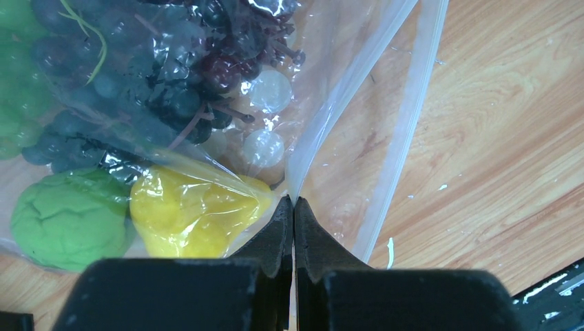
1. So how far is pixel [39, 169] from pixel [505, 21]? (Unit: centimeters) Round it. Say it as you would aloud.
Thirty-three centimetres.
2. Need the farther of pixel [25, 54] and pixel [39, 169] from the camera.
Pixel [39, 169].
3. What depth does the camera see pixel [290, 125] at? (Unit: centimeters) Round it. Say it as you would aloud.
Twenty-one centimetres.
